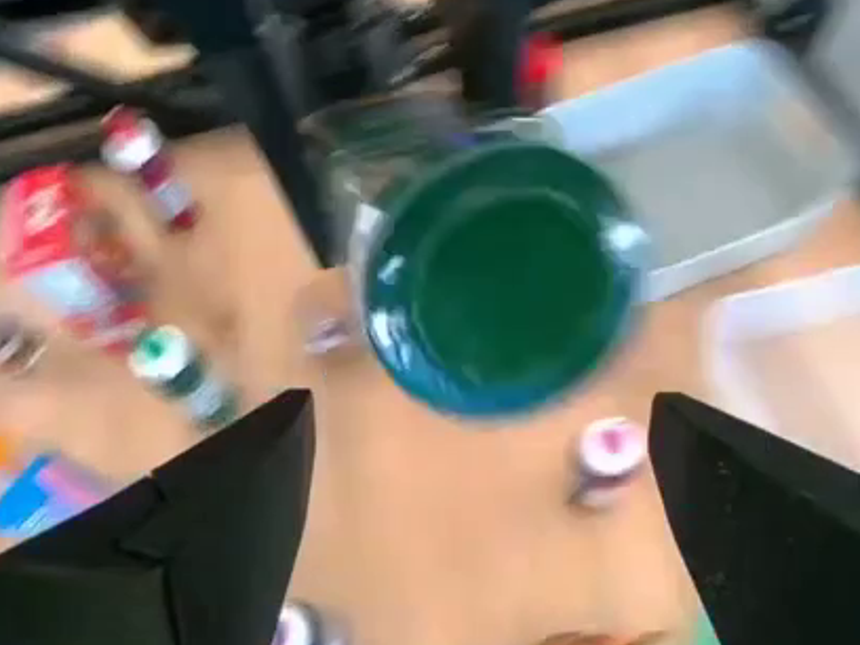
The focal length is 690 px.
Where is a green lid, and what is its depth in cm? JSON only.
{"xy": [496, 300], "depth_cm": 10.6}
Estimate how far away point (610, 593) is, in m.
0.405
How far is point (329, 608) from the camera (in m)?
0.418
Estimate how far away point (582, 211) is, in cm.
10.3
